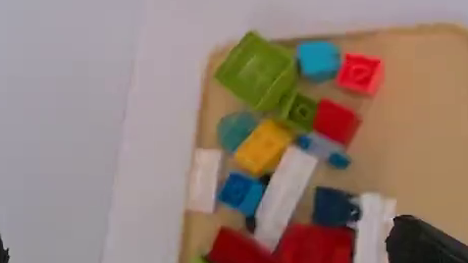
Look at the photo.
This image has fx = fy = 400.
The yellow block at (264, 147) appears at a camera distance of 38 centimetres.
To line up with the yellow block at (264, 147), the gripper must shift right.
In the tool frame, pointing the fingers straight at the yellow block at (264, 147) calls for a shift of 7 centimetres to the right and 14 centimetres down.
